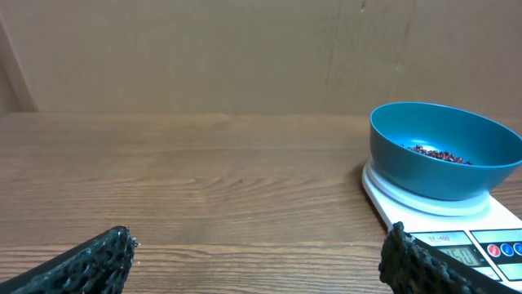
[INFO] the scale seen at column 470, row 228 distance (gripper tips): 31.1 centimetres
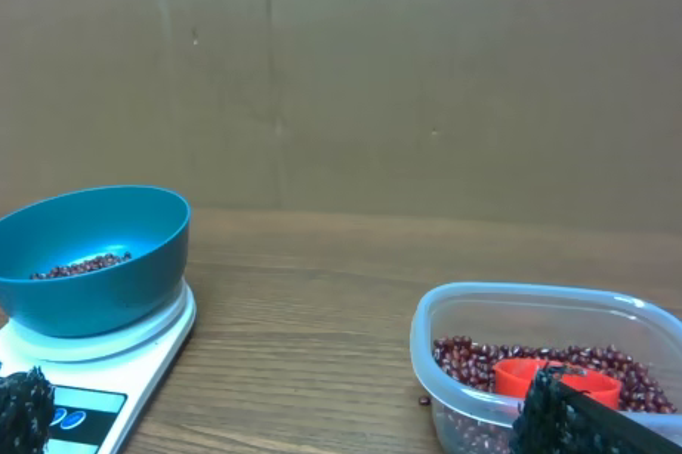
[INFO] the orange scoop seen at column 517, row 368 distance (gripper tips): 25.4 centimetres
